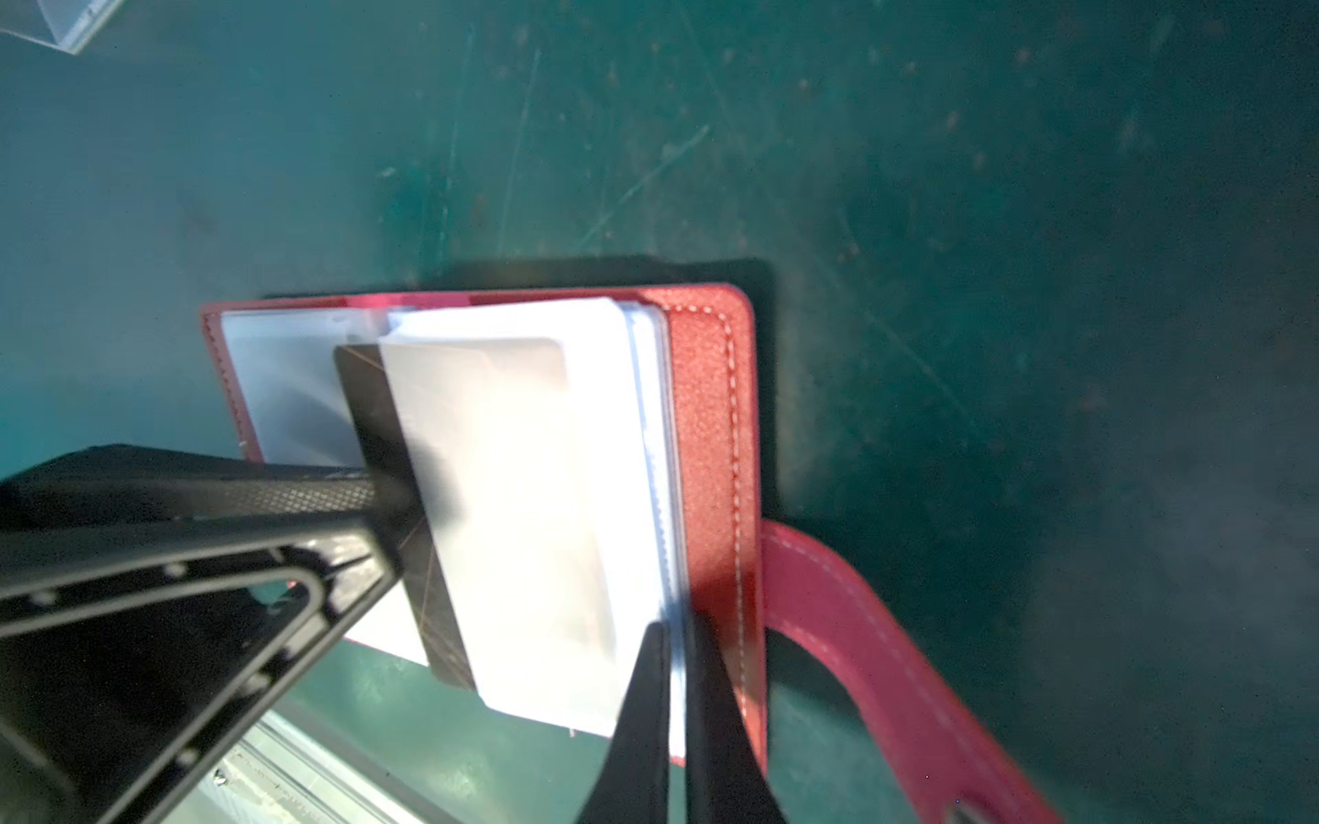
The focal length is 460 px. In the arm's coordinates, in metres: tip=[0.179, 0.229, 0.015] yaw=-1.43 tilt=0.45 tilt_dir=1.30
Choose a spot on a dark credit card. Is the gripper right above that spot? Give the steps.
Dark credit card: at (391, 430)
Where the gripper would land: (660, 661)
Gap right in the picture ≈ -0.066 m
Gap up in the picture ≈ 0.038 m
Picture right, in the arm's axes = (cos(yaw), sin(yaw)) = (cos(-1.43), sin(-1.43)) = (0.140, -0.990)
Picture up, in the arm's axes = (-sin(yaw), cos(yaw)) = (0.990, 0.140)
Move = gap right × picture right + gap up × picture up = -0.066 × (0.140, -0.990) + 0.038 × (0.990, 0.140) = (0.028, 0.071) m
Target = tip + move = (0.179, 0.229) + (0.028, 0.071) = (0.207, 0.300) m
Length of the move = √(0.028² + 0.071²) = 0.076 m
Lined up (within 0.02 m)? 0.076 ≥ 0.02, so no
